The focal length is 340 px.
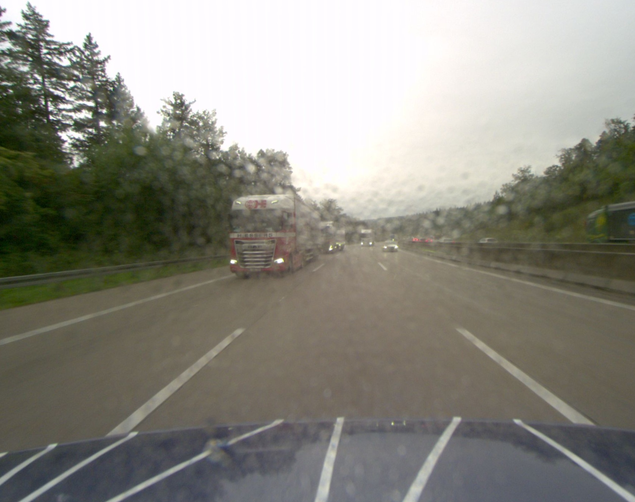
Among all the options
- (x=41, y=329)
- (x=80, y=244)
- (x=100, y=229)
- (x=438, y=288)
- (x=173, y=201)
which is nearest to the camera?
(x=41, y=329)

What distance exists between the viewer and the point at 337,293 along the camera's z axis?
11050mm

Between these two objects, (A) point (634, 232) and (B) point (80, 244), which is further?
(A) point (634, 232)

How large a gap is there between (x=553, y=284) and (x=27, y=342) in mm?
13795

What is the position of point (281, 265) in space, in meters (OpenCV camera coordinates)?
(-1.46, 0.62, 14.93)

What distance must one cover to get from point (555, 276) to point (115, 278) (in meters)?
18.7

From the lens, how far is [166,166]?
71.1ft

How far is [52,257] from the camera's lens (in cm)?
1693

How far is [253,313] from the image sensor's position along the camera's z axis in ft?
27.4

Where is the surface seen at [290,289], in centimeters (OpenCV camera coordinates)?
(-87, 134, 1217)

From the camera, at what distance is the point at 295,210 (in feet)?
59.0

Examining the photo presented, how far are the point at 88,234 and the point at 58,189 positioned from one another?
3331mm

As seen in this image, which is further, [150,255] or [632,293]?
[150,255]

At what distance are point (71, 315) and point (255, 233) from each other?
24.1ft

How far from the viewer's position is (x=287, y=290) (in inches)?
473

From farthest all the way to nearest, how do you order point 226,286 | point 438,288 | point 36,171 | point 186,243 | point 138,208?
point 186,243 → point 138,208 → point 36,171 → point 226,286 → point 438,288

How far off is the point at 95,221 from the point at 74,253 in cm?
341

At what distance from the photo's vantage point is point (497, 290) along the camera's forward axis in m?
10.2

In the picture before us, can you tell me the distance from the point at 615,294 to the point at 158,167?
22.5m

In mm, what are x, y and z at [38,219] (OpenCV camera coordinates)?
(-11596, -1330, 15306)

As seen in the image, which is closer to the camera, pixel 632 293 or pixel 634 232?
pixel 632 293

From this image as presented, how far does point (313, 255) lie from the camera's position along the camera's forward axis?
1005 inches

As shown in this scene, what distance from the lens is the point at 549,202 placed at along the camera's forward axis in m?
63.1
